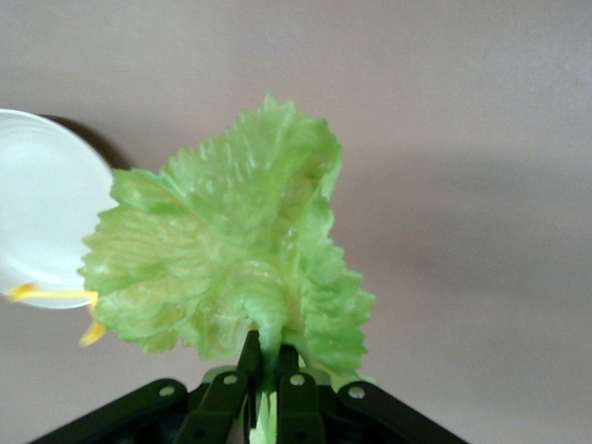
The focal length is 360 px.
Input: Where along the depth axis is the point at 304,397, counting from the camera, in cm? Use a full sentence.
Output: The point at 304,397 appears at a camera distance of 10.8 centimeters.
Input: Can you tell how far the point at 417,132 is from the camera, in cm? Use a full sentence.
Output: From the viewpoint of this photo, the point at 417,132 is 30.0 centimeters away.
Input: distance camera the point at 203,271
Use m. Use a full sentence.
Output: In camera coordinates, the point at 203,271 has a depth of 0.159 meters.
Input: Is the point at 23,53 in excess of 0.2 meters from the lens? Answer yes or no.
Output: yes
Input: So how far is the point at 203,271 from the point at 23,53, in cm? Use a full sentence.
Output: In the real scene, the point at 203,271 and the point at 23,53 are separated by 28.5 centimeters, point to point.
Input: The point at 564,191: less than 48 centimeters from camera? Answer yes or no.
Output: yes
